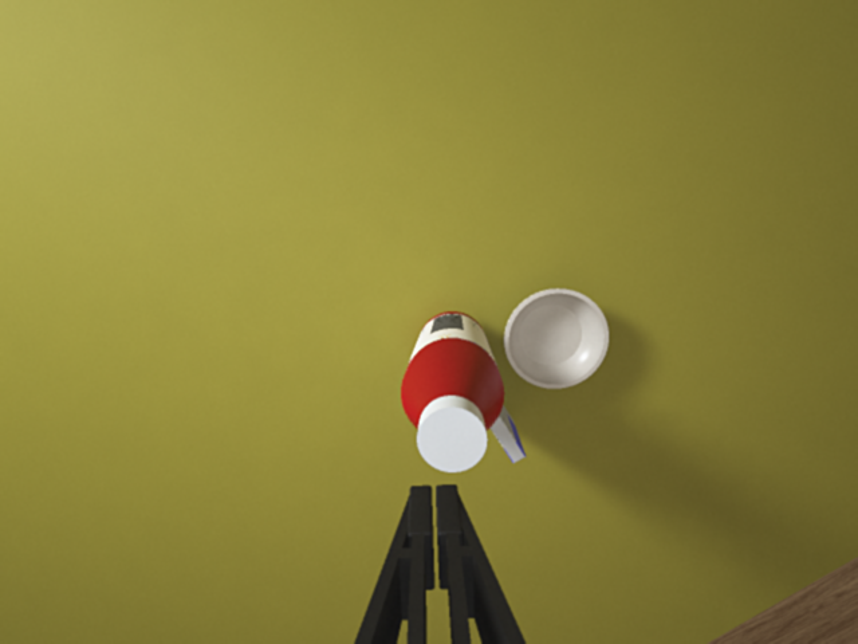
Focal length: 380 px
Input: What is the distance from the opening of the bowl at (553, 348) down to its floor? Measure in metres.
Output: roughly 0.018m
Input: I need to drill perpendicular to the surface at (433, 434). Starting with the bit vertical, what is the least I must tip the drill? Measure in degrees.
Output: roughly 0°
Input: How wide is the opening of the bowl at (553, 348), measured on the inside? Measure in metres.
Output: roughly 0.075m
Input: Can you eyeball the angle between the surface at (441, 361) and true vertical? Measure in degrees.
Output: roughly 25°
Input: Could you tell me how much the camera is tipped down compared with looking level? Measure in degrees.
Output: roughly 79°
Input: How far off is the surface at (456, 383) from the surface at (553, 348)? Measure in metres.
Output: roughly 0.166m
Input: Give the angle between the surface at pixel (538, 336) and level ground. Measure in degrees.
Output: roughly 0°
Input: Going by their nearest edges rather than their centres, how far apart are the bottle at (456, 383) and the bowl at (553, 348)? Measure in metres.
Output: roughly 0.013m
